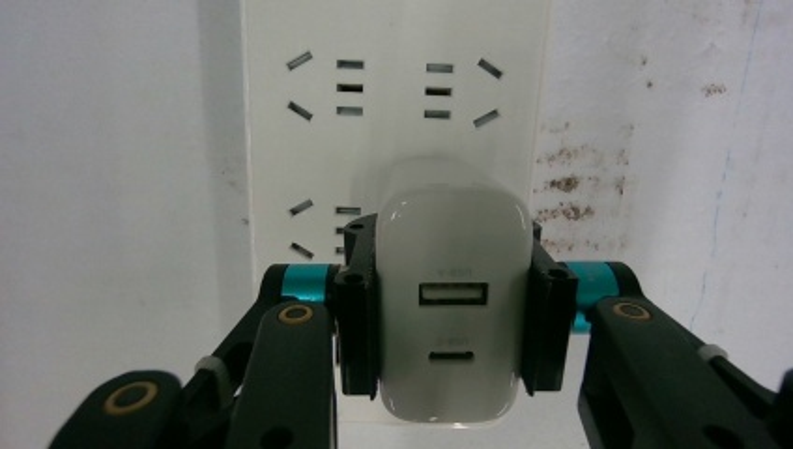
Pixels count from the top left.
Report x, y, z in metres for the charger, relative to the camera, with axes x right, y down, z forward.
(0.011, 0.003, 0.080)
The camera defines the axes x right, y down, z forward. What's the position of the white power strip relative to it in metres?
(-0.002, -0.041, 0.115)
